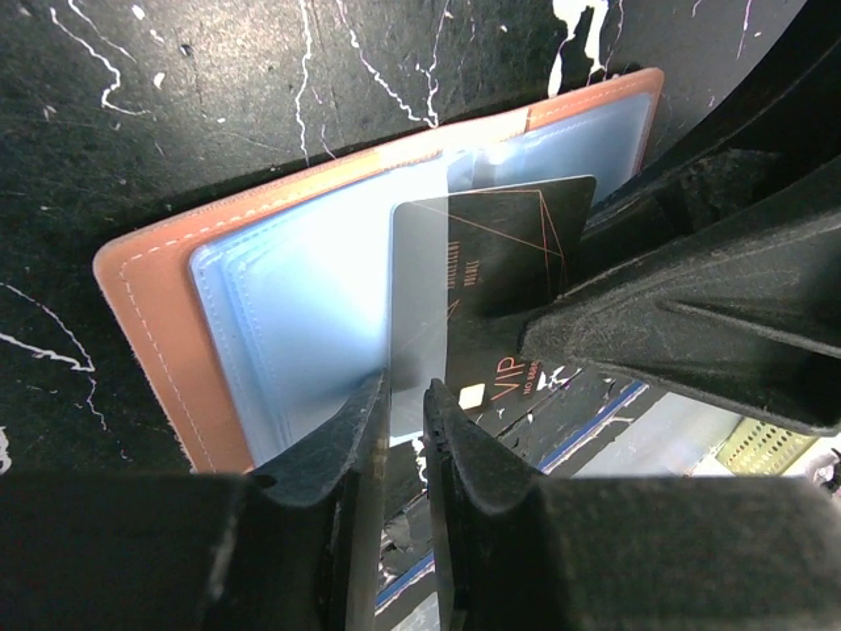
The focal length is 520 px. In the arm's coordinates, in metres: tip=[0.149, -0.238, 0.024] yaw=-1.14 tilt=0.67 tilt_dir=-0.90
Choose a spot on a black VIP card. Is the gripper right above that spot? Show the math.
Black VIP card: at (477, 257)
Where the gripper would land: (403, 382)
Offset right in the image ≈ 0.022 m
Offset up in the image ≈ 0.037 m
Image right, in the arm's axes = (cos(yaw), sin(yaw)) = (cos(-1.14), sin(-1.14)) = (0.418, -0.909)
Image up, in the arm's axes = (-sin(yaw), cos(yaw)) = (0.909, 0.418)
Move = offset right * image right + offset up * image up = 0.022 * (0.418, -0.909) + 0.037 * (0.909, 0.418) = (0.043, -0.005) m
Target = tip + move = (0.149, -0.238) + (0.043, -0.005) = (0.192, -0.243) m
Length of the move = sqrt(0.043^2 + (-0.005)^2) = 0.043 m
Lined up (within 0.02 m)? 0.043 >= 0.02, so no
